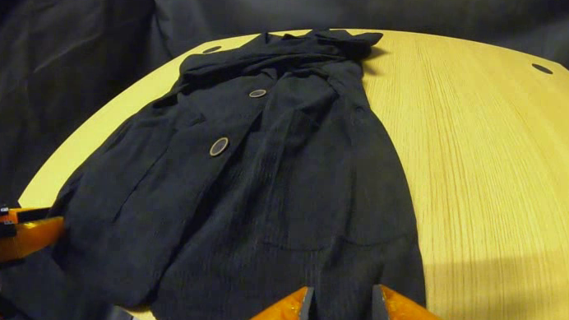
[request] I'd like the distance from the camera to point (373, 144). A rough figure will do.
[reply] 22 cm
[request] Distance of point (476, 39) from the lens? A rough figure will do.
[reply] 61 cm
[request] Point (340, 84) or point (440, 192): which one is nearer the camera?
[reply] Point (440, 192)
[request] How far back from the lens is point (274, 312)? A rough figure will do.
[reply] 10 cm
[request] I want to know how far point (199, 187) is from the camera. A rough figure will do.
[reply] 22 cm
